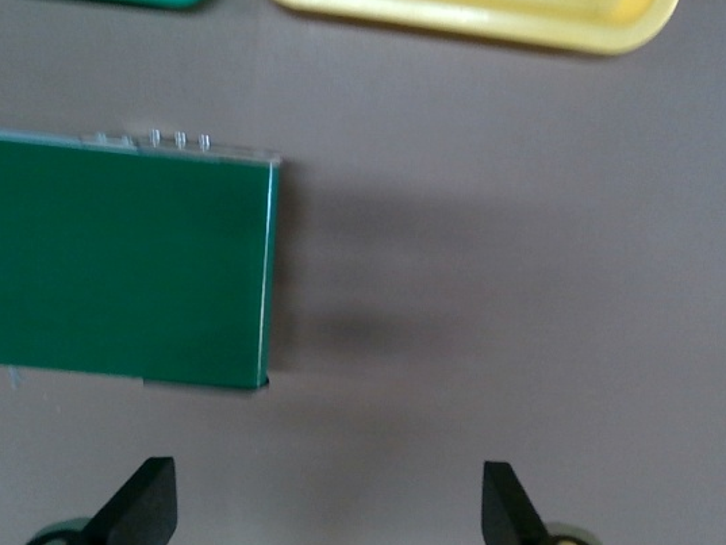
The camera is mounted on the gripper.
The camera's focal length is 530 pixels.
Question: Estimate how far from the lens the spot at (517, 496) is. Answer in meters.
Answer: 0.124 m

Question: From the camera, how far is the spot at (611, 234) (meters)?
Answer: 0.386 m

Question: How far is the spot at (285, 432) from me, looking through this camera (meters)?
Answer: 0.440 m

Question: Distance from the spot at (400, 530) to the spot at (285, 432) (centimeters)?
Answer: 14.7 cm

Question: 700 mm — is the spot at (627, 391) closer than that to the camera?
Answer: yes

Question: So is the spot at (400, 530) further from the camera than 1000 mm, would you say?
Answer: no

